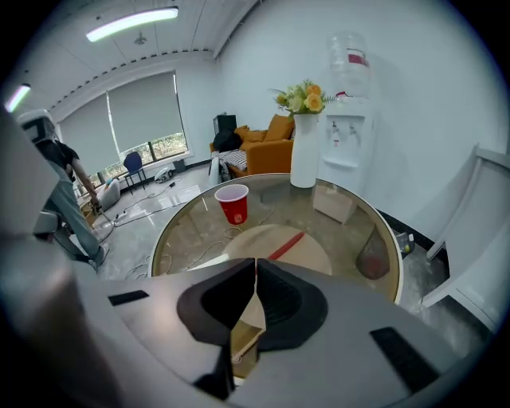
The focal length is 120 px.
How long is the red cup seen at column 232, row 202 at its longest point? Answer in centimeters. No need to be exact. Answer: Approximately 9 centimeters
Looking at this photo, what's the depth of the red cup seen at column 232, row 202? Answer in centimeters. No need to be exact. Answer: Approximately 24 centimeters
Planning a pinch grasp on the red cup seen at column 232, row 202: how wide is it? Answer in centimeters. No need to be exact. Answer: Approximately 5 centimeters
